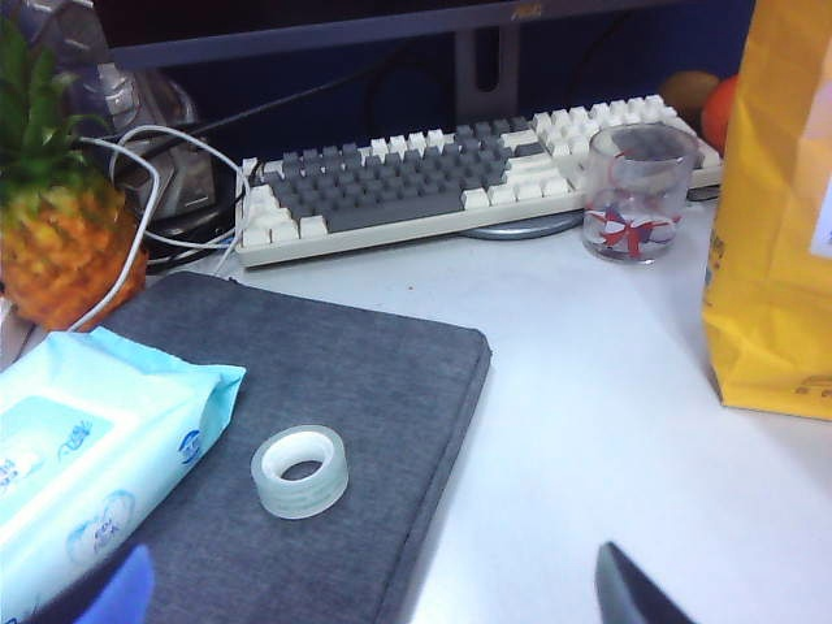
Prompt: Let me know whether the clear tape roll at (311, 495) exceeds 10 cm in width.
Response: No.

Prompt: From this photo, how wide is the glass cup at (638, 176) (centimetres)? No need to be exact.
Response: About 7 cm.

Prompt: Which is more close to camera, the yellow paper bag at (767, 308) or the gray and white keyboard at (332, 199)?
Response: The yellow paper bag.

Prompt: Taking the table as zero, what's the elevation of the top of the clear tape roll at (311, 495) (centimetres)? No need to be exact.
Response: About 4 cm.

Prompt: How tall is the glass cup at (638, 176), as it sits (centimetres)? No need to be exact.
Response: About 8 cm.

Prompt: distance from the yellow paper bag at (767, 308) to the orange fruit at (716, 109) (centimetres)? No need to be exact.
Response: About 30 cm.

